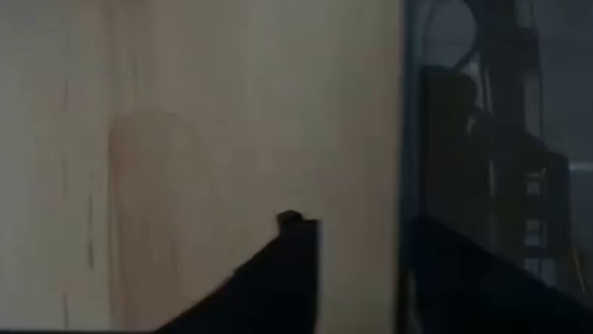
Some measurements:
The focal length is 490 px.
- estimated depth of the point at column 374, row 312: 15.7 centimetres.
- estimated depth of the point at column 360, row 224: 15.5 centimetres.
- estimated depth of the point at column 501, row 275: 7.4 centimetres.
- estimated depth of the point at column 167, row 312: 16.6 centimetres.
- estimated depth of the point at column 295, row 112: 15.3 centimetres.
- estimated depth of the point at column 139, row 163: 16.0 centimetres.
